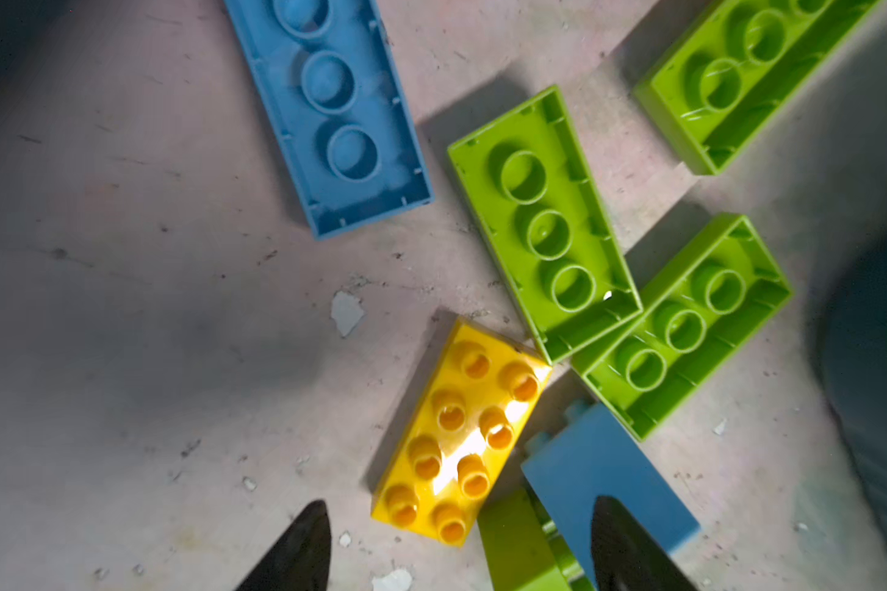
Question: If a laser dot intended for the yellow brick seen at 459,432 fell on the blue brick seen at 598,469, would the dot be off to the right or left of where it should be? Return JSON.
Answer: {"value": "right"}

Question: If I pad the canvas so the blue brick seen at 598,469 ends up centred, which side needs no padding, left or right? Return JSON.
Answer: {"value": "left"}

